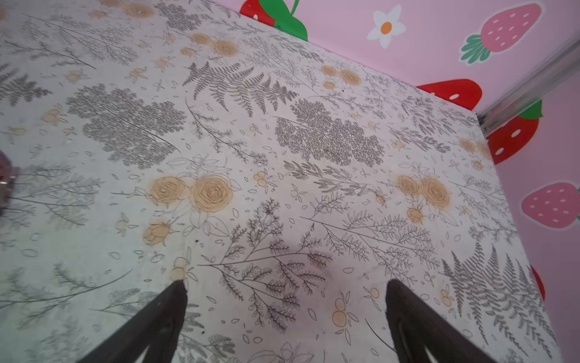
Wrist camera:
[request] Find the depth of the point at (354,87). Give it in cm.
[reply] 35
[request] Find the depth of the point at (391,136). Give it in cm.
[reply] 31
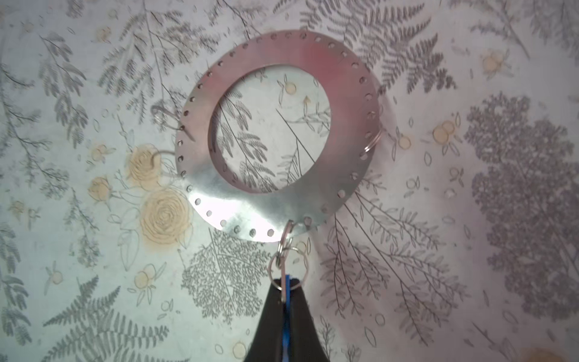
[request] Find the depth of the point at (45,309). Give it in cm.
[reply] 15
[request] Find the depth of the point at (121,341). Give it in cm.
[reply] 14
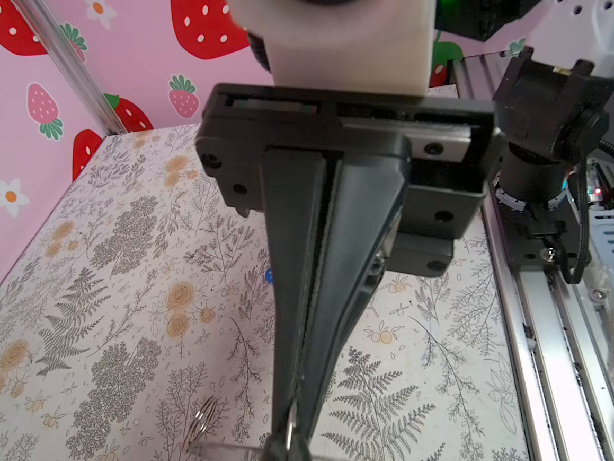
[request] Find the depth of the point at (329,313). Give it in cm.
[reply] 10
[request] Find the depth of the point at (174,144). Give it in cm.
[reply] 69
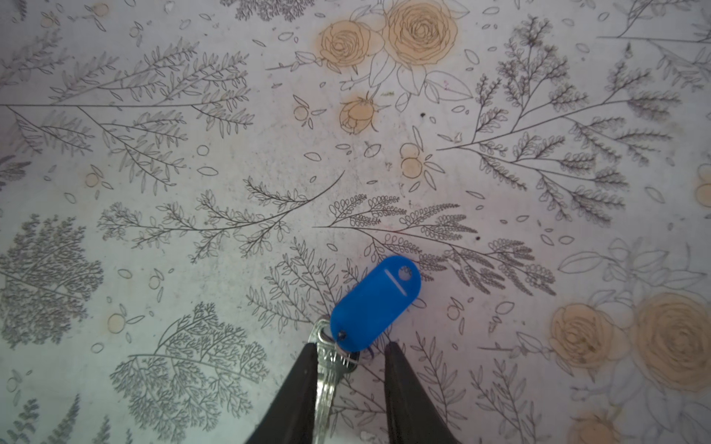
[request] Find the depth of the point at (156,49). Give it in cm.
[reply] 14
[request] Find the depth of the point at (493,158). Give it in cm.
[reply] 12
